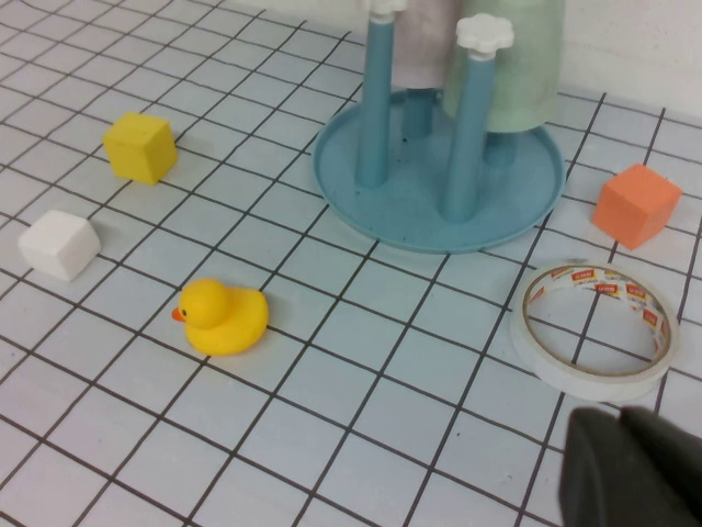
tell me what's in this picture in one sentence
a white surface with a black grid holds a yellow rubber duck, yellow, white and orange cubes, a roll of tape and a blue stand with cups hanging on it, with part of a dark gripper in the corner.

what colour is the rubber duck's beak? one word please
orange

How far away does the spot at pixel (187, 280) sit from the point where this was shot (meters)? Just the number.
0.381

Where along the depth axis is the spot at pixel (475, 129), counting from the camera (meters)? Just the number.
0.352

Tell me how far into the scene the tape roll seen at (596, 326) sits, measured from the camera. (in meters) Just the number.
0.356

